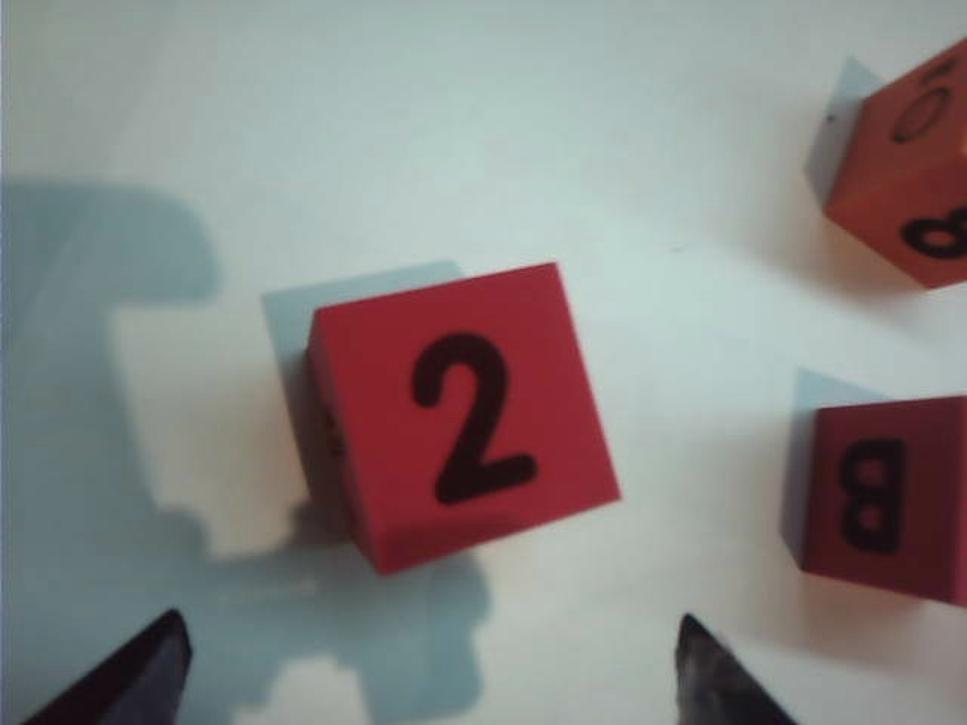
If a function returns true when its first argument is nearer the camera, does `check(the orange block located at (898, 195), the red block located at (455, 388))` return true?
No
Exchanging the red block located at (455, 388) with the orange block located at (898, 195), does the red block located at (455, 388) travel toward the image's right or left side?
Right
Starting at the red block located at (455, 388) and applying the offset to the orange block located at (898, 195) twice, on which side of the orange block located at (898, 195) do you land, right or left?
Right
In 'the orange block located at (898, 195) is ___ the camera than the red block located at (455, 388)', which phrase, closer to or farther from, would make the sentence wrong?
Closer to
